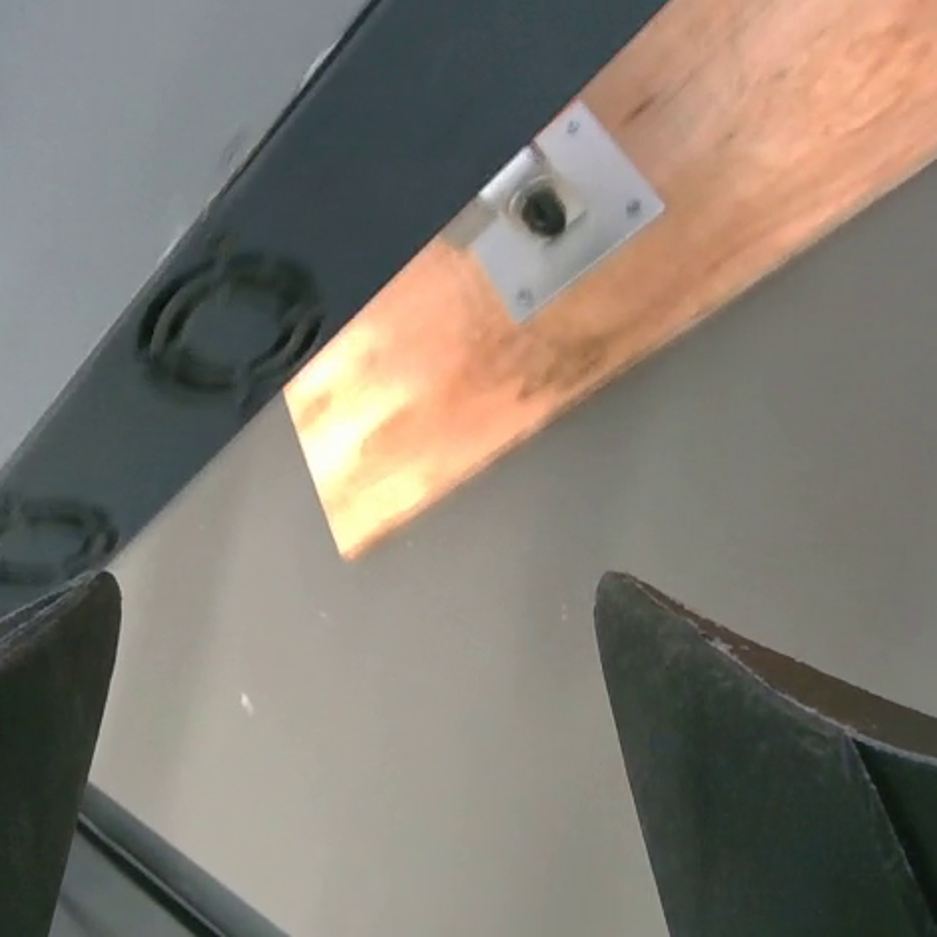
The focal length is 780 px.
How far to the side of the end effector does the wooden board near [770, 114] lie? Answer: 20.3 centimeters right
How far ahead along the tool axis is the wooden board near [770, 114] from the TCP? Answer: Approximately 31.4 centimeters
